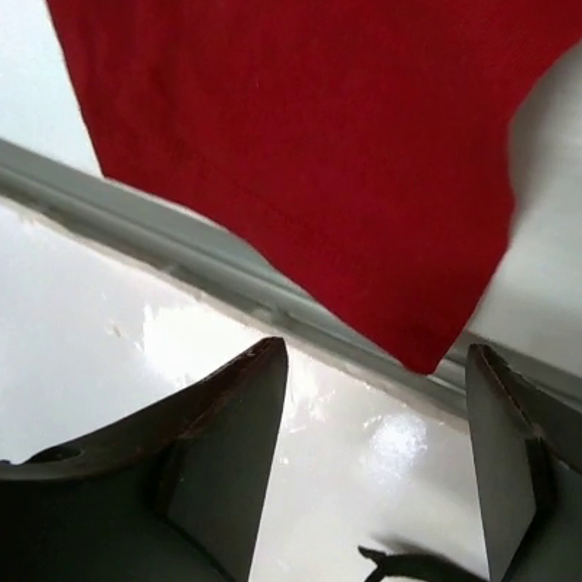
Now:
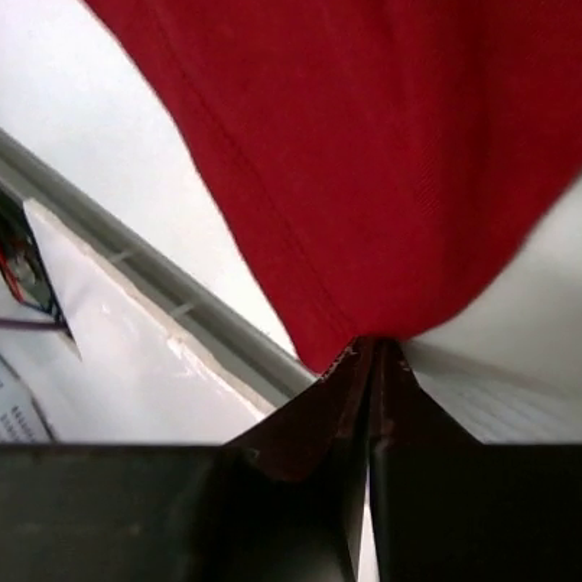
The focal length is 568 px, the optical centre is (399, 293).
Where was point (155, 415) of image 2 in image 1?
[10, 336]
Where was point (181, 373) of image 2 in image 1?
[29, 261]
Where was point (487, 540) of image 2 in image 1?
on the gripper
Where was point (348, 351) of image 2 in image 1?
on the gripper
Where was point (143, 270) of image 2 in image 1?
out of view
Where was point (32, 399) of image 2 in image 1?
out of view
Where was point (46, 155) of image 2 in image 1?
out of view
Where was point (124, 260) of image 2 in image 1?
out of view
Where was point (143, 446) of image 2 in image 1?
on the gripper
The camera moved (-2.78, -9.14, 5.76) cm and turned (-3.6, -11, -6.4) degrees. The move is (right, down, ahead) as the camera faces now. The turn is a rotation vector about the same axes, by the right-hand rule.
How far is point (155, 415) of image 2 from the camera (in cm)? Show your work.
Match in image 1: (10, 336)
Lens distortion: small
With the camera's turn undone = (10, 336) rotated by (3.6, 11, 6.4) degrees = (153, 264)
Parallax in y = 264 - 415 = -151 px
Pixels from centre = 264 - 293 = -29 px
Depth = (focal length · move down - pixels from centre · move ahead) / parallax = (568 · (-9.14) - (-29) · 5.76) / (-151) = (-5191.52 - (-167.04)) / (-151) = -5024.48 / (-151) = 33.3 cm
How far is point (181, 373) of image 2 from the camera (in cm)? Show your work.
Match in image 1: (29, 261)
Lens distortion: small
With the camera's turn undone = (29, 261) rotated by (3.6, 11, 6.4) degrees = (173, 198)
Parallax in y = 198 - 373 = -175 px
Pixels from centre = 198 - 293 = -95 px
Depth = (focal length · move down - pixels from centre · move ahead) / parallax = (568 · (-9.14) - (-95) · 5.76) / (-175) = (-5191.52 - (-547.2)) / (-175) = -4644.32 / (-175) = 26.5 cm
